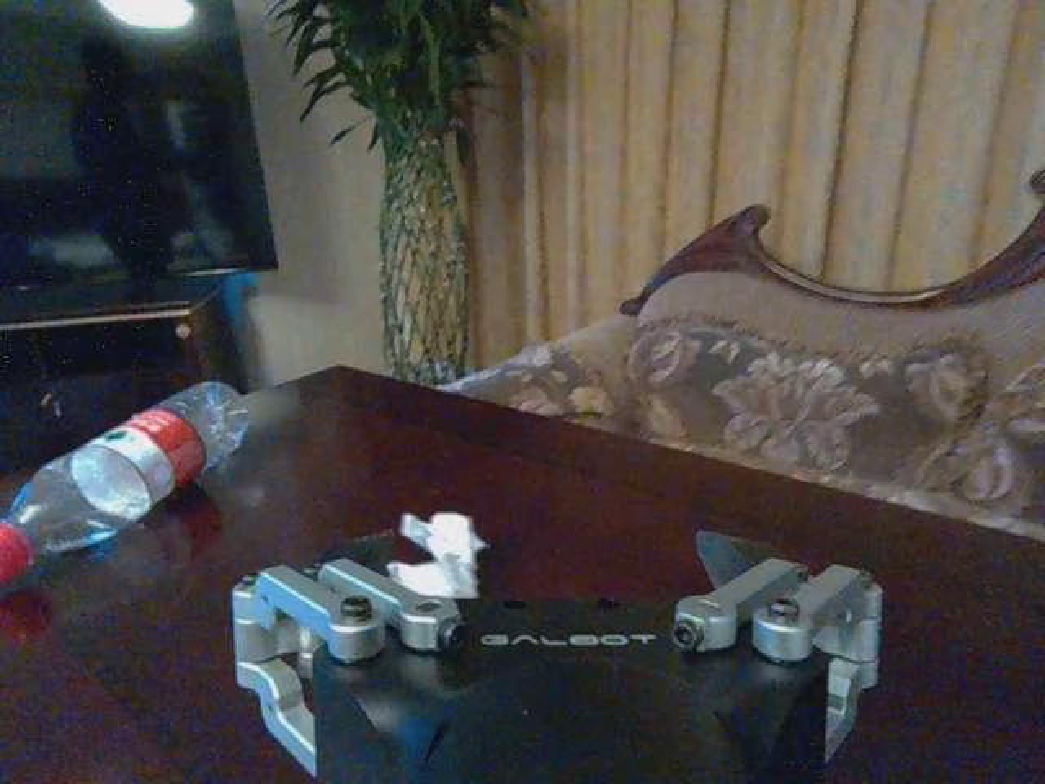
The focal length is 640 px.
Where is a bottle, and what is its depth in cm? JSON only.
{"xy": [113, 471], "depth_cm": 42.6}
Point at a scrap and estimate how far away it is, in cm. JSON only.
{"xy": [436, 551], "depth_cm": 34.5}
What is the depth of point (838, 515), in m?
0.408
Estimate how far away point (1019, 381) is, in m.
1.100
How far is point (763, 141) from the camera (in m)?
1.943
